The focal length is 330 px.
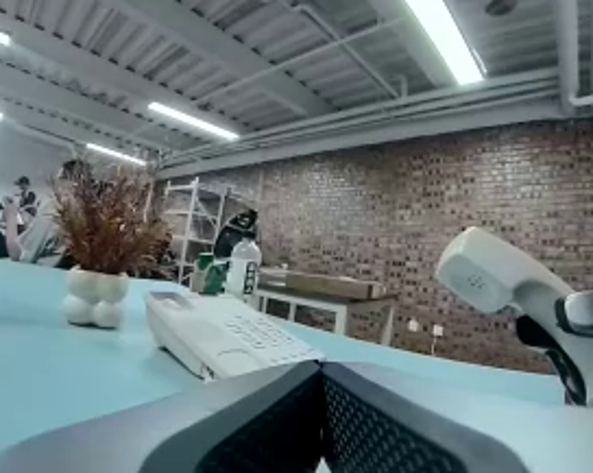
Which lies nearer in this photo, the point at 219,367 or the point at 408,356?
the point at 219,367

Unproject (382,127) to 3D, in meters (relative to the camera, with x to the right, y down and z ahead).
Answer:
(1.085, -1.381, 3.918)

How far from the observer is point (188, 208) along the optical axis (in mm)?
5625

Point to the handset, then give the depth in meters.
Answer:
(504,277), 0.199 meters

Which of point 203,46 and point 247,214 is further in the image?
point 247,214

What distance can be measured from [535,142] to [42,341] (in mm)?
3914

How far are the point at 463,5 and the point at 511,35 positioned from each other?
0.641 metres

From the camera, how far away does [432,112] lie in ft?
10.999

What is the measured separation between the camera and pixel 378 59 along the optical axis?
125.43 inches

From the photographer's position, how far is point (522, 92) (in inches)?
103.34

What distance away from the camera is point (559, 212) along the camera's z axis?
2645mm

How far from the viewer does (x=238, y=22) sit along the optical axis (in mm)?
2792

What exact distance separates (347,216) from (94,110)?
4522 mm

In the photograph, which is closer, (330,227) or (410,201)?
(410,201)

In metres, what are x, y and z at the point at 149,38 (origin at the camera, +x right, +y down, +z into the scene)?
(-1.688, -2.160, 3.149)

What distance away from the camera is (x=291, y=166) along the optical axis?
499.2 cm

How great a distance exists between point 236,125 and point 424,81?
3.169 metres

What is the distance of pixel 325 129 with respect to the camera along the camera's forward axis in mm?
4149
